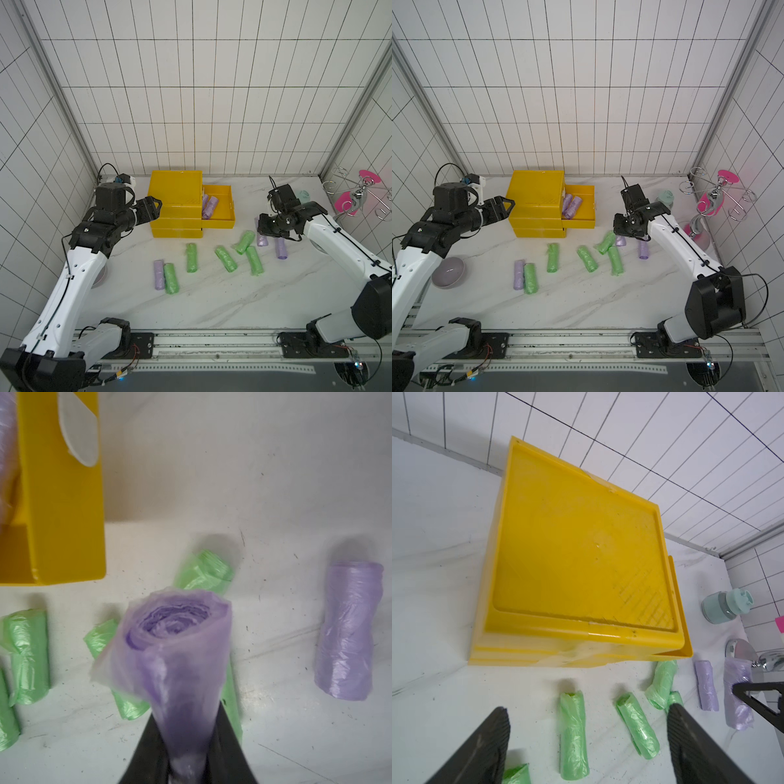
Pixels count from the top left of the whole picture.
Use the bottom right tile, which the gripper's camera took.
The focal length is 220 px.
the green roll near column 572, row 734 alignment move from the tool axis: 2 cm to the left and 24 cm down
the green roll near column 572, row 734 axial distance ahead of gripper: 14 cm
